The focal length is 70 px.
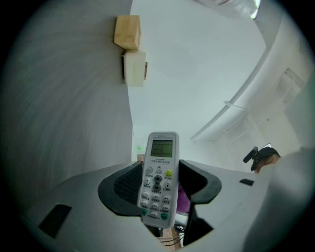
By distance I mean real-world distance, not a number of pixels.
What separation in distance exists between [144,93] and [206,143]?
7.814 ft

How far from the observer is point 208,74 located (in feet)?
1.708

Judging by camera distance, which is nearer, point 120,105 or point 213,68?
point 120,105

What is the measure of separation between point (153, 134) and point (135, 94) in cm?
64.6

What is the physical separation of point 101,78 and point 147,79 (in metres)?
0.448

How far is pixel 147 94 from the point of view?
66.0 cm

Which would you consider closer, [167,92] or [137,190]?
[137,190]

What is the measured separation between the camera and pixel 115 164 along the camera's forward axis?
11.30 inches

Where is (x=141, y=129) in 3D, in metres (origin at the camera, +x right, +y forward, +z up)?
(-0.242, 1.143, -0.046)

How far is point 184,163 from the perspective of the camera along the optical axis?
0.262 feet

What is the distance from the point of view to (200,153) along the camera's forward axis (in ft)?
6.202

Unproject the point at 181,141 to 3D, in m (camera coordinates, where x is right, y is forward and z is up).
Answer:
(0.627, 1.877, -0.403)

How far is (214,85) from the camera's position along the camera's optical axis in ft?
2.022

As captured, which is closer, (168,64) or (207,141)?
(168,64)

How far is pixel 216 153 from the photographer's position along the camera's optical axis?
6.481 feet

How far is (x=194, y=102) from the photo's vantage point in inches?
32.08

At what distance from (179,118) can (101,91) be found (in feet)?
3.298
